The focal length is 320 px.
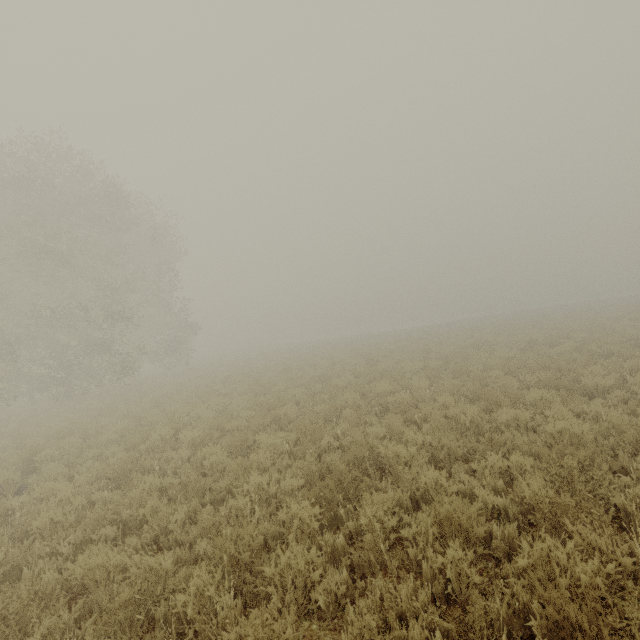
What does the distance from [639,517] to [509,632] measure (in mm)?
2222

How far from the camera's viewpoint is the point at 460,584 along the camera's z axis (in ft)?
11.1

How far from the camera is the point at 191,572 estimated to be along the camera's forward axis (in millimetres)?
3771

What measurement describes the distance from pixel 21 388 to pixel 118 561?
20404 millimetres

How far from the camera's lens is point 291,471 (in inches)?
246

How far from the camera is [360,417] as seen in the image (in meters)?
8.95

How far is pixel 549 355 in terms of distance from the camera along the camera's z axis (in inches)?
533

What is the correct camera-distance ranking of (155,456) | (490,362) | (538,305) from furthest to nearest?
(538,305) → (490,362) → (155,456)

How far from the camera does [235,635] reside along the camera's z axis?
9.68 feet

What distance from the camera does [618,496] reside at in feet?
13.6

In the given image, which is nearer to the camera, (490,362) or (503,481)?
(503,481)

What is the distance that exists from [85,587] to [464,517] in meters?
5.14

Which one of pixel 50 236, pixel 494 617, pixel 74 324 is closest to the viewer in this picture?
pixel 494 617

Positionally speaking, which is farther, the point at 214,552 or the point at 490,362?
the point at 490,362

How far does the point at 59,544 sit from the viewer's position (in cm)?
516

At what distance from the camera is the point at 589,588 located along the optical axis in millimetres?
2926

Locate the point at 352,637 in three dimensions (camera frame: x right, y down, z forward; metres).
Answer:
(0.28, 2.74, 2.76)

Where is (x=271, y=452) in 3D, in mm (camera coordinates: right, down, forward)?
(-1069, 2919, 7051)

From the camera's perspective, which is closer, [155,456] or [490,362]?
[155,456]

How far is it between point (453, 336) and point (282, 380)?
1579cm

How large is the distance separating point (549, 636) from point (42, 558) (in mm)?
6623

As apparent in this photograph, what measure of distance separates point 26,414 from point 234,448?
17.7 meters

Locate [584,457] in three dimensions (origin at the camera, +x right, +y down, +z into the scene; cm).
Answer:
(396, 206, 479)
